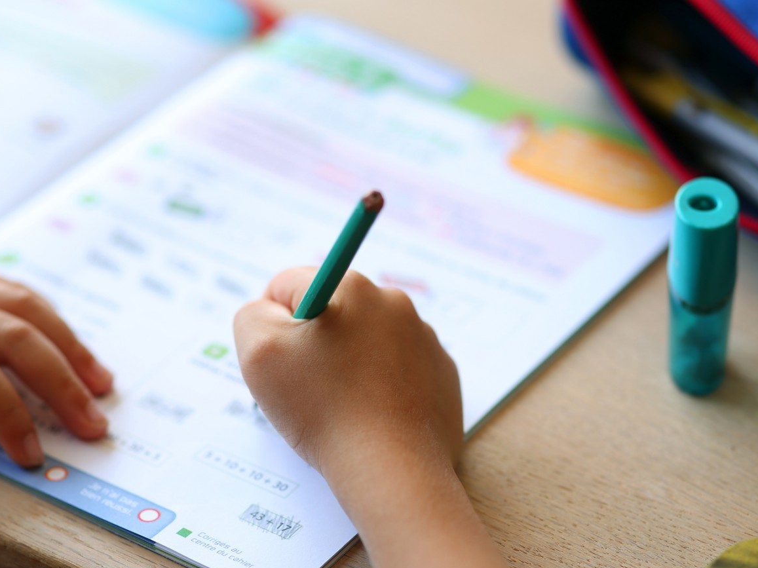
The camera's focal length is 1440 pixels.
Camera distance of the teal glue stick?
52.2 cm
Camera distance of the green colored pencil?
47.5 cm
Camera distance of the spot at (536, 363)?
57.1 cm
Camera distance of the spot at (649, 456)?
53.5 cm
